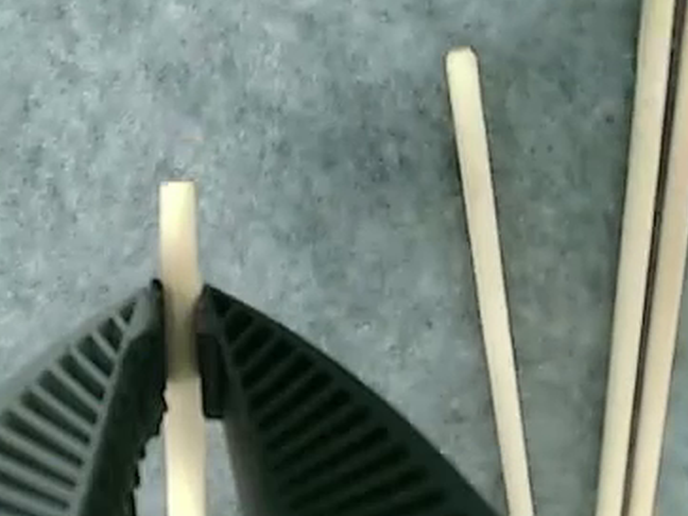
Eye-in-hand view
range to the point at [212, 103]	0.170 m
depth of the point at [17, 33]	0.161 m
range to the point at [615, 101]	0.182 m
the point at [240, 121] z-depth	0.173 m
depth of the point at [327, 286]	0.188 m
